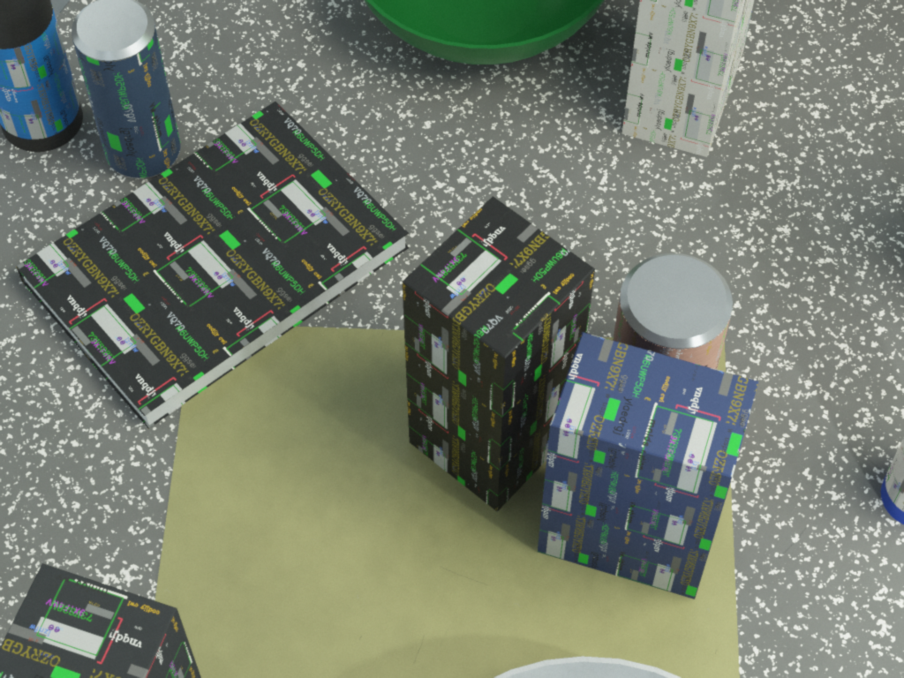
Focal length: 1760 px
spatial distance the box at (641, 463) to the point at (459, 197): 336 millimetres
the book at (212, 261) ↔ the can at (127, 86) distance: 126 millimetres
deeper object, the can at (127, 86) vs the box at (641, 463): The can
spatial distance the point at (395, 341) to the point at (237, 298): 107 millimetres
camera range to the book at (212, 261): 1165 millimetres
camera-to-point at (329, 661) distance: 1040 millimetres
